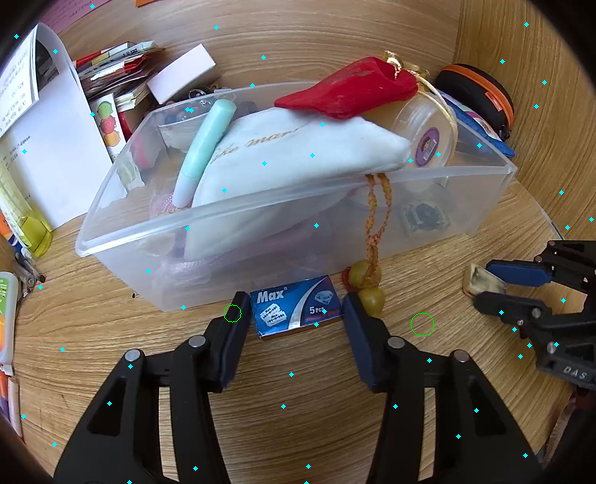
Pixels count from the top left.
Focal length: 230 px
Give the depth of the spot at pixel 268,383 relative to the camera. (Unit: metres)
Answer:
approx. 0.100 metres
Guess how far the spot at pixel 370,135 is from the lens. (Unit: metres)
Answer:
approx. 0.069 metres
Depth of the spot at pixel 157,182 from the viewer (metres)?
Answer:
approx. 0.152 metres
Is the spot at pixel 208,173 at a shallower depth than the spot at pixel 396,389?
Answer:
no
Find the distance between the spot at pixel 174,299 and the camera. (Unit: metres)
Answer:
approx. 0.112 metres
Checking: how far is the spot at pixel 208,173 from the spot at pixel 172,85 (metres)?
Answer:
approx. 0.165 metres
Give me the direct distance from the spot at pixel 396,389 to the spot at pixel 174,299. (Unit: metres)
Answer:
approx. 0.114 metres
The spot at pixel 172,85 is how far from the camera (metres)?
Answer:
approx. 0.167 metres
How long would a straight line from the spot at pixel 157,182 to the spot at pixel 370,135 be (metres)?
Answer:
approx. 0.160 metres
